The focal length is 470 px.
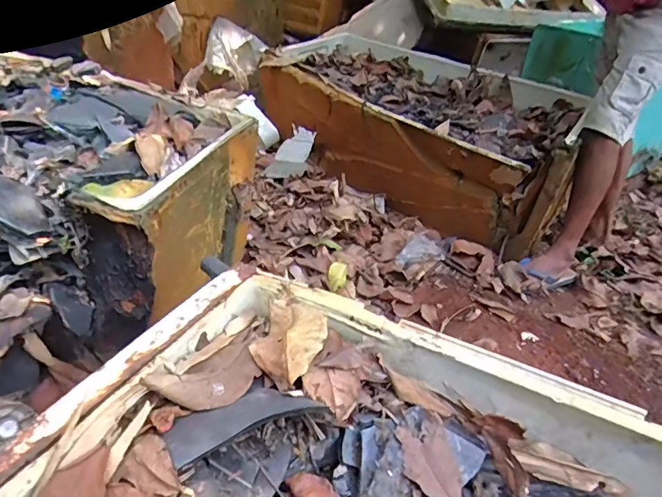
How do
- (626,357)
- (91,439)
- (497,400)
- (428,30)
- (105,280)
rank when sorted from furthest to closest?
1. (428,30)
2. (626,357)
3. (105,280)
4. (497,400)
5. (91,439)

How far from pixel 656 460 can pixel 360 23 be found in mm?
2421

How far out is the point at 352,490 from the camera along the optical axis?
0.532 meters

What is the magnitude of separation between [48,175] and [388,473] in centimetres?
72.5

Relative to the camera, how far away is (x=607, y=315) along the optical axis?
4.467 feet

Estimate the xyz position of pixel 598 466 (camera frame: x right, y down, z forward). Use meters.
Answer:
(0.313, 0.255, 0.556)

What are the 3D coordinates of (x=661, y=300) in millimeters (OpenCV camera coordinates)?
(978, 155, 1402)

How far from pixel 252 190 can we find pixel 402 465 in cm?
104.9

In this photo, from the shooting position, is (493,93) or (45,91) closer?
(45,91)

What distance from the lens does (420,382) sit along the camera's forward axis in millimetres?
629

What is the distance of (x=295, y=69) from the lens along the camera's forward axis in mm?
1544

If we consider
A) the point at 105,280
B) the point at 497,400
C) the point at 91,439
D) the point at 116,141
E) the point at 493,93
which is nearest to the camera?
the point at 91,439

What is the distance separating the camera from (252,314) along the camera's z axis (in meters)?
0.700

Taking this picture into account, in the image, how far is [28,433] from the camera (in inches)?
18.09

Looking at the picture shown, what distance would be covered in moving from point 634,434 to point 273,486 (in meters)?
0.388

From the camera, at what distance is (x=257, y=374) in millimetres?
562

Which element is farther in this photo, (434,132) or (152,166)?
(434,132)

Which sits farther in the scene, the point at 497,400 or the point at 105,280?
the point at 105,280

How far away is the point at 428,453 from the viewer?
0.559m

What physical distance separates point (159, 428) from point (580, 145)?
1.209 meters

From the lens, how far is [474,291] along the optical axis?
1.369 meters

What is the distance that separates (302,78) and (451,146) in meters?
0.549

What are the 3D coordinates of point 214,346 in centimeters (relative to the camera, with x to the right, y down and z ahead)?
(-14.8, 12.4, 60.3)
